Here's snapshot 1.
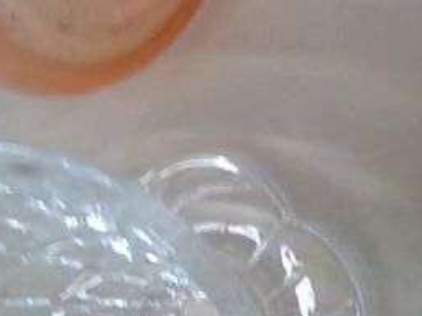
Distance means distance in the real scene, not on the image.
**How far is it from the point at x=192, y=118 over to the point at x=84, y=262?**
2.0 inches

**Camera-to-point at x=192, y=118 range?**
7.3 inches

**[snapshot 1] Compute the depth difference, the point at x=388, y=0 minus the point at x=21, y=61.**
-1.8 inches

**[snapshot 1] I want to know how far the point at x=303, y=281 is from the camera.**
6.8 inches

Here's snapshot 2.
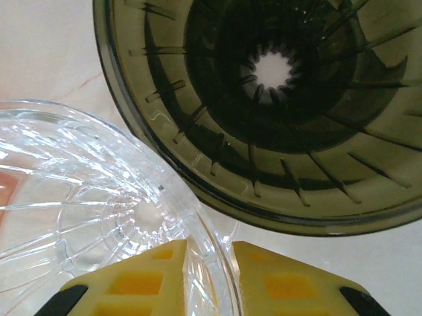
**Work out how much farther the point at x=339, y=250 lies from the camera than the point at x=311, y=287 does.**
3.3 inches

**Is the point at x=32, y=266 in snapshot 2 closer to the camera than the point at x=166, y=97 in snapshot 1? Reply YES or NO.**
YES

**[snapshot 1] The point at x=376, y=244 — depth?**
6.5 inches

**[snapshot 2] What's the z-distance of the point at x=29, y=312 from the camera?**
5.7 inches

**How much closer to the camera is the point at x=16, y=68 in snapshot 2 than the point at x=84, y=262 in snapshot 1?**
1.5 inches

